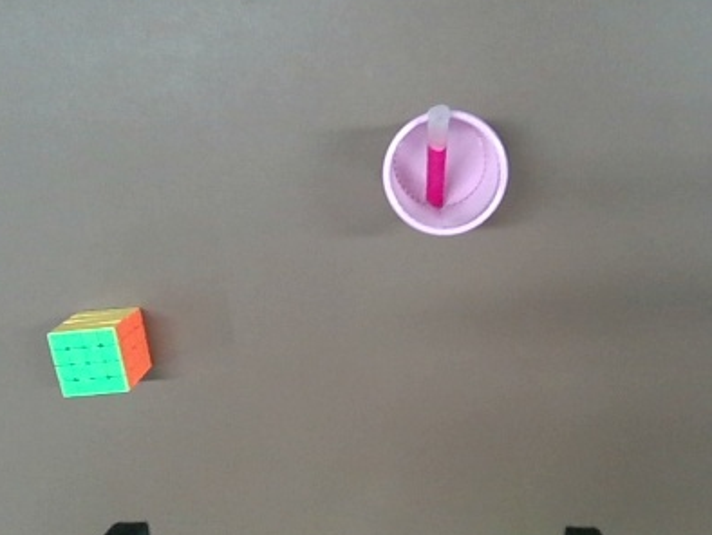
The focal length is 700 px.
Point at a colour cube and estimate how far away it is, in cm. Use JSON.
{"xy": [100, 353], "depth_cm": 59.1}
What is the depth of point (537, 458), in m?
0.676
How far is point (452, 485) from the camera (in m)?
0.686
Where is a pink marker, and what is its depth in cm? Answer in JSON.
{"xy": [438, 116], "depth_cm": 48.4}
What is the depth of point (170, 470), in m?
0.687
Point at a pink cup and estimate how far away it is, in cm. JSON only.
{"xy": [477, 161], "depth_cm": 57.9}
